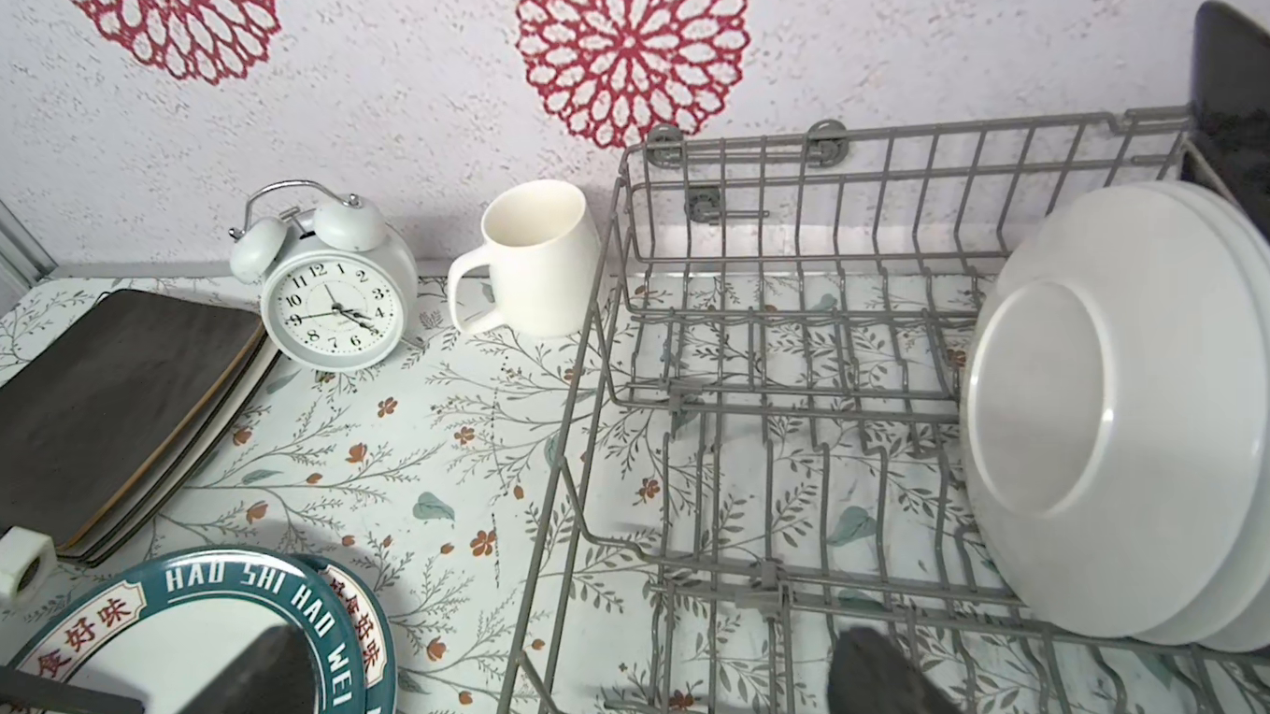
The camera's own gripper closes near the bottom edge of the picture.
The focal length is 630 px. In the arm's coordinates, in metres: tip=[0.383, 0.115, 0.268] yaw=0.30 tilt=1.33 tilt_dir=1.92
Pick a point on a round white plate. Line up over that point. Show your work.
Round white plate: at (1112, 411)
Spot straight below the gripper: below the image
Gap right in the image ≈ 0.181 m
Gap up in the image ≈ 0.117 m
Image right, in the arm's axes = (cos(yaw), sin(yaw)) = (cos(0.30), sin(0.30)) = (0.955, 0.296)
Image up, in the arm's axes = (-sin(yaw), cos(yaw)) = (-0.296, 0.955)
Move = gap right × image right + gap up × image up = 0.181 × (0.955, 0.296) + 0.117 × (-0.296, 0.955) = (0.138, 0.165) m
Target = tip + move = (0.383, 0.115) + (0.138, 0.165) = (0.521, 0.280) m
Length of the move = √(0.138² + 0.165²) = 0.215 m
Already lined up (within 0.02 m)? 0.215 ≥ 0.02, so no
